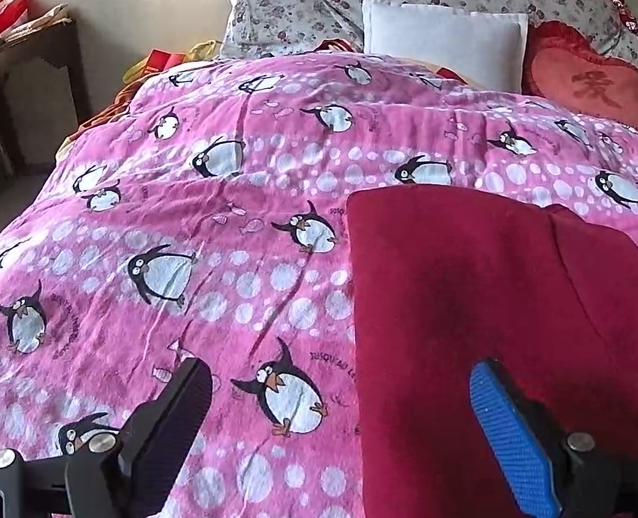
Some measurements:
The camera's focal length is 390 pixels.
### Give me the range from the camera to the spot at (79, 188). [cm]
About 38.8 centimetres.

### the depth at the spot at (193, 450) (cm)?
About 17.5 centimetres.

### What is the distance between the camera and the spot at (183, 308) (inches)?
About 9.6 inches.

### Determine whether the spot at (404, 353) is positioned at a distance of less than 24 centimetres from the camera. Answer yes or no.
Yes.

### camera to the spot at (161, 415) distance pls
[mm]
About 84 millimetres.

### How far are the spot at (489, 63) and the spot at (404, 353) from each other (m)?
About 0.801 metres.

